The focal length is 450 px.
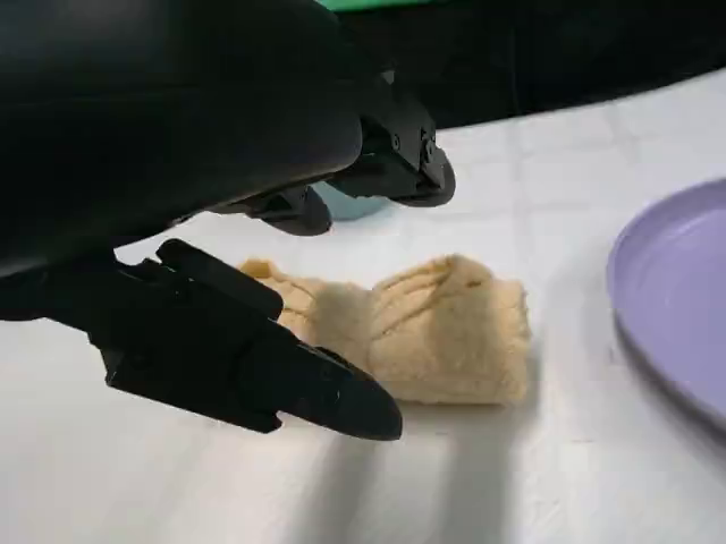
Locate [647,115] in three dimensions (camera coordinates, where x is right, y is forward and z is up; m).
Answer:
(0.252, 0.400, 0.145)

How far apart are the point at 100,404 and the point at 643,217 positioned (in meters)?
0.362

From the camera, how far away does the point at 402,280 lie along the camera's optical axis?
22.2 cm

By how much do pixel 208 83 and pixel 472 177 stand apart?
35.9 centimetres

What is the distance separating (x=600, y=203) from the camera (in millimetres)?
317

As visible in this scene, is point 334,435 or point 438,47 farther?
point 438,47

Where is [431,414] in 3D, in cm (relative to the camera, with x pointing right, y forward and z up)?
(3.1, 22.1, -7.0)

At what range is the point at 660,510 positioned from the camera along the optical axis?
162mm

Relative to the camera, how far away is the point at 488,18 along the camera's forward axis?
663mm

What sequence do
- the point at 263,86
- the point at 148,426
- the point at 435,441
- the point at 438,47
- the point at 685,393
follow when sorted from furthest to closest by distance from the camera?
the point at 438,47 > the point at 148,426 > the point at 435,441 > the point at 685,393 > the point at 263,86

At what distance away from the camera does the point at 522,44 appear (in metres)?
0.668

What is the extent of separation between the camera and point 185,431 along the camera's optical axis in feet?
0.844

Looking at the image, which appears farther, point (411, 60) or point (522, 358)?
point (411, 60)

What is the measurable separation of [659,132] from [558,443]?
0.311m

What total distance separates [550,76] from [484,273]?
1.971 ft

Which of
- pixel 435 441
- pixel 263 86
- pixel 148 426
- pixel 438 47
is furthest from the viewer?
pixel 438 47

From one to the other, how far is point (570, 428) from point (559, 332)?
2.28 inches

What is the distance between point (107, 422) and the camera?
28.2cm

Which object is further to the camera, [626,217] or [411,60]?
[411,60]

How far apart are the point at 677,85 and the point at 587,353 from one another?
35.9 centimetres

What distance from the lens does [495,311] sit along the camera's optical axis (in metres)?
0.202

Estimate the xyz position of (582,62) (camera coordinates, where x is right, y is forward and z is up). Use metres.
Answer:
(0.319, 0.661, 0.317)

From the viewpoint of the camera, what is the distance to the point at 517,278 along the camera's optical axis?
0.919ft
